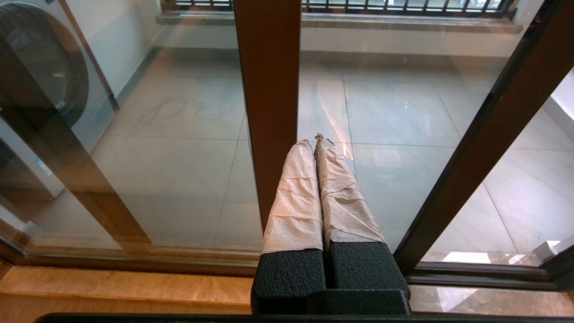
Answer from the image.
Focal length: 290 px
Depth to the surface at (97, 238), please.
about 93.9 cm

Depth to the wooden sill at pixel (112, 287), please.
about 93.2 cm

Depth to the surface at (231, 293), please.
about 90.1 cm

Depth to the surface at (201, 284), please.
about 92.0 cm

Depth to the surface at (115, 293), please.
about 92.0 cm

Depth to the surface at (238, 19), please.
about 33.4 cm

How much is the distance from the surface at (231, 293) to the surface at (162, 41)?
about 75.4 cm

